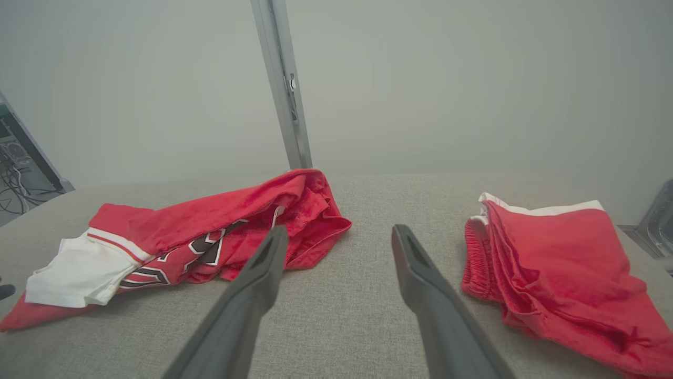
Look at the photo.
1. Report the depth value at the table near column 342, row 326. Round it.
0.23 meters
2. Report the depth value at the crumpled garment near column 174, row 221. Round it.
0.28 meters
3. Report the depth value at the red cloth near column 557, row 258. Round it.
0.22 meters
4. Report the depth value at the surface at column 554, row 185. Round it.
0.40 meters
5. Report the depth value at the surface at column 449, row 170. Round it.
0.73 meters
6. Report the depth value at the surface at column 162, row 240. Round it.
0.27 meters
